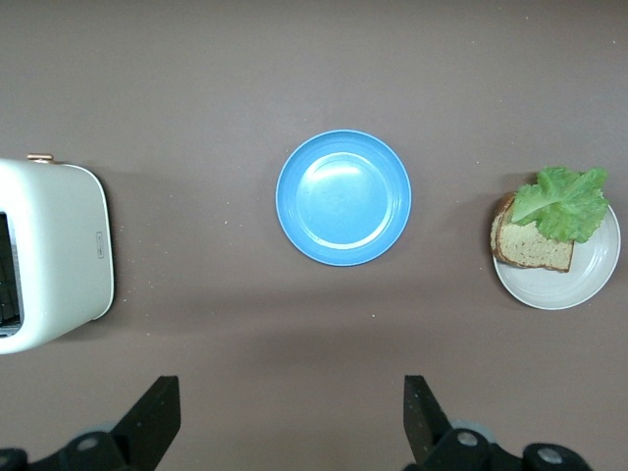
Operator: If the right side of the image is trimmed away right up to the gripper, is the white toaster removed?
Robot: no
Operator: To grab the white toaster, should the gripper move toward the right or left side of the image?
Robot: left
